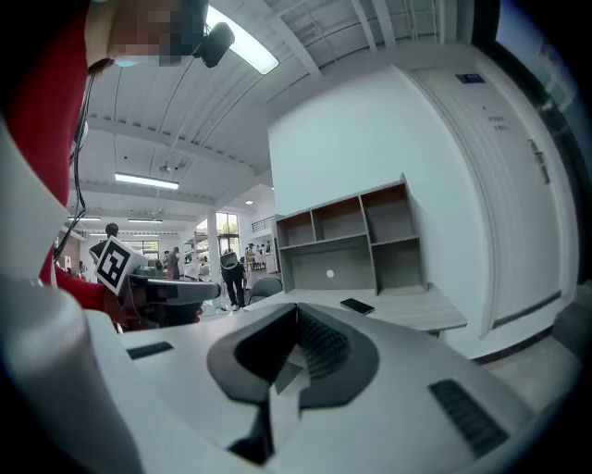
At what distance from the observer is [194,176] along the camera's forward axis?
220.3 cm

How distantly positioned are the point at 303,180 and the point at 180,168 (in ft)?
7.890

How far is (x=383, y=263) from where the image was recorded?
27.43 inches

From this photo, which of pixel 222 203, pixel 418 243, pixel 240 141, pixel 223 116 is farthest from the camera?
pixel 222 203

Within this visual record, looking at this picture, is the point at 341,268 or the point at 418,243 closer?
the point at 418,243

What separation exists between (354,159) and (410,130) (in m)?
0.379

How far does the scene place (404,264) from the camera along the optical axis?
2.082ft

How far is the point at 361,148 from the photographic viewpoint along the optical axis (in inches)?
28.39

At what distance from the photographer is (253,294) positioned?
3.998 ft

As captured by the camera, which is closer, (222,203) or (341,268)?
(341,268)

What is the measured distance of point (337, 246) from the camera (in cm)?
83.8

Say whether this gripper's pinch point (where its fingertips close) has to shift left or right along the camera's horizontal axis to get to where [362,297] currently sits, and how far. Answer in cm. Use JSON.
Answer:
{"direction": "right", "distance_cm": 33.3}

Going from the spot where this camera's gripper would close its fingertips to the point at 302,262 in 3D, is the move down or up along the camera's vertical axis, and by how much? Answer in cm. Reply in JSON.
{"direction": "down", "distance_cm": 13.3}

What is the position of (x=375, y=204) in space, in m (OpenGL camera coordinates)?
(0.432, 0.177, -0.717)

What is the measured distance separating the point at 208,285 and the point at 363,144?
0.970m

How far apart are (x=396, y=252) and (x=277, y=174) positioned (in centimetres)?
99.6

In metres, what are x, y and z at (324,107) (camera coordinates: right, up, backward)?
(0.200, 0.971, -0.837)

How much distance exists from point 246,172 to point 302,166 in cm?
172.6

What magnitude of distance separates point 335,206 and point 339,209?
4.6 centimetres

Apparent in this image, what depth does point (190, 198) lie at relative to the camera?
2.859 meters

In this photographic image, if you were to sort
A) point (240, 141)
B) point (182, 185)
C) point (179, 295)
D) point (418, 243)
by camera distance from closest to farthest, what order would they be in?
point (179, 295)
point (418, 243)
point (240, 141)
point (182, 185)

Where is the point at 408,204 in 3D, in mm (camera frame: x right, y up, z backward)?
(564, 162, -600)

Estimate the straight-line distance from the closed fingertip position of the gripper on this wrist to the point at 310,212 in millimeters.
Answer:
759

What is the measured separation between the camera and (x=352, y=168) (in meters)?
0.756

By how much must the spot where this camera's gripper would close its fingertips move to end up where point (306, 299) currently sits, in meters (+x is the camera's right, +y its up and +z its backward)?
(0.057, -0.307, -0.646)

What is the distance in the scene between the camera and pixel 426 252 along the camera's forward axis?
53.1 centimetres

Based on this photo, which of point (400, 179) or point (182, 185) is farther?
point (182, 185)
